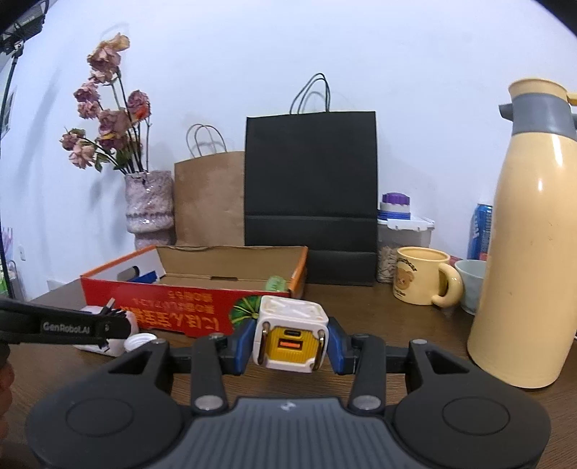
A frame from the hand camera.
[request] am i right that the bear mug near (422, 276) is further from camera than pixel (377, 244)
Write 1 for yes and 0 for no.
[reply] 0
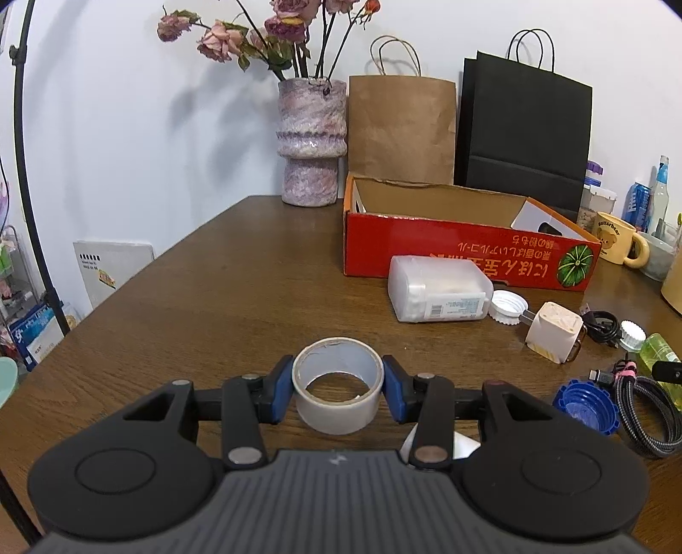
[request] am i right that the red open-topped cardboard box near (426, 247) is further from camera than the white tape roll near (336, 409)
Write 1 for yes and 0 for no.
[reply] 1
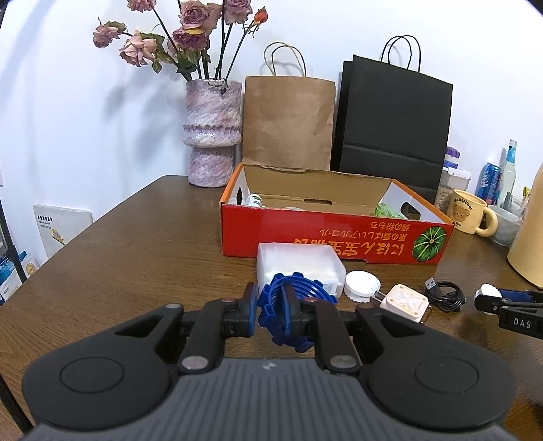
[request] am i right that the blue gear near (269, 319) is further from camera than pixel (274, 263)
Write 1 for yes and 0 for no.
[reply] 0
